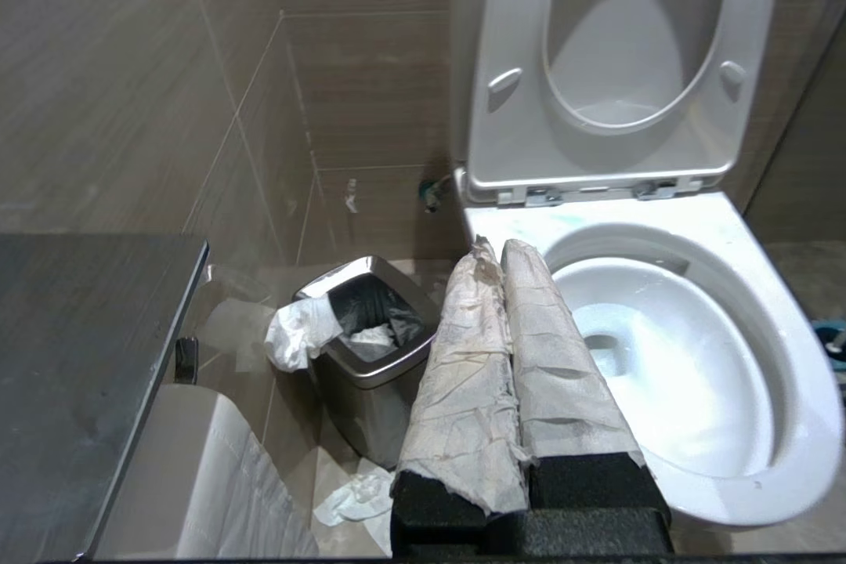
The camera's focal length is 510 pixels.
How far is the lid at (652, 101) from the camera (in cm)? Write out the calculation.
Real size ≈ 38.2 cm
Endpoints: (471, 101), (751, 101)
Apparent size = 751 - 471 = 280 px
Depth = focal length × real size / apparent size = 510 × 38.2 / 280 = 69.6 cm
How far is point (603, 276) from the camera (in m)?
0.76
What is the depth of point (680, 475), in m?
0.46
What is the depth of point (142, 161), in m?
0.39
